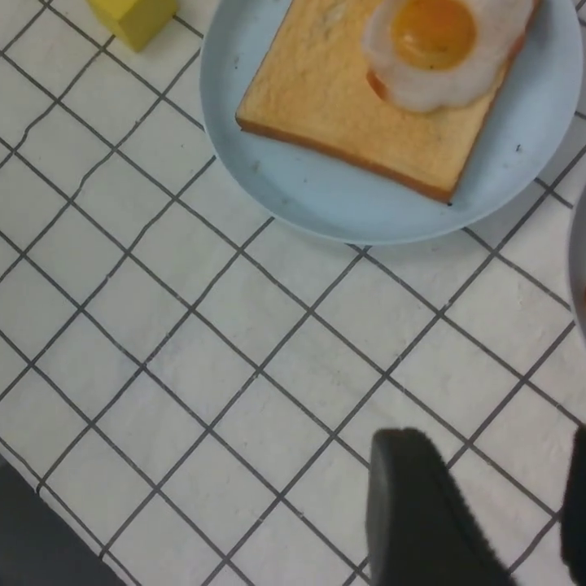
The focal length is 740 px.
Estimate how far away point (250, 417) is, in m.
0.372
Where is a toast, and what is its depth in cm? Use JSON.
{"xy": [313, 107], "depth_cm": 38.0}
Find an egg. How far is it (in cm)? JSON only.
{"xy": [440, 43], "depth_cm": 36.3}
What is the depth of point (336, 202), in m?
0.385
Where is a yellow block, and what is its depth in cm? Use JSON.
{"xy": [129, 25], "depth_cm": 40.6}
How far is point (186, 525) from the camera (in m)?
0.368
